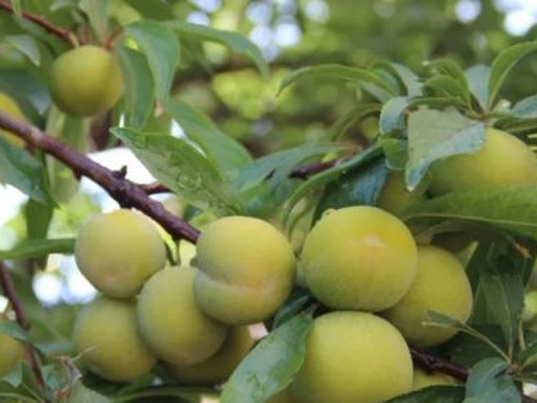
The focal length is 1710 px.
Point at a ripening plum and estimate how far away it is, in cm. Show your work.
Location: (359, 259)
Opposite edges: (303, 259), (416, 259)
Span in the image = 416 - 303 = 113 px
Real span ≈ 3.7 cm
Distance = focal length * real span / span in the image = 1710 * 3.7 / 113 = 56.0 cm
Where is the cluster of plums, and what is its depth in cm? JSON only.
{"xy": [264, 277], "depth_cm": 58.0}
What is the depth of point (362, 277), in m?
0.56
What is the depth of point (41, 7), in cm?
74.5
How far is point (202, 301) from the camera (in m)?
0.59
